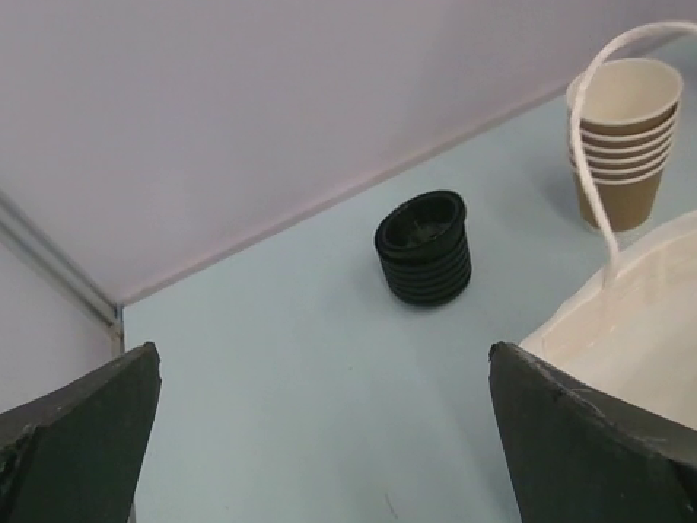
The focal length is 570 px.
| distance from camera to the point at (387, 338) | 58.8 centimetres. |
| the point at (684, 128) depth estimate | 64.6 centimetres. |
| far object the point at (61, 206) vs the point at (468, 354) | The point at (61, 206). |
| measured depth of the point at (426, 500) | 47.1 centimetres. |
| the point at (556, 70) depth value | 75.7 centimetres. |
